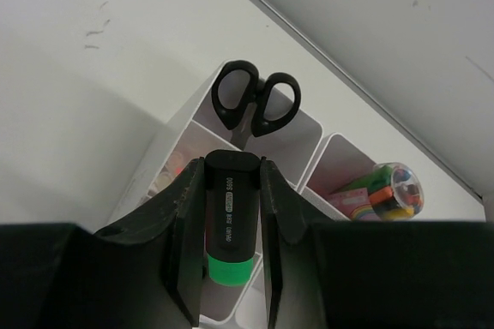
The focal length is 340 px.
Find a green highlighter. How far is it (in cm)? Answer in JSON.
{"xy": [231, 176], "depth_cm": 13.2}
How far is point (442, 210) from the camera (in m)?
0.589
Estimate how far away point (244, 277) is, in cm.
15.1
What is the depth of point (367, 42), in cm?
56.4
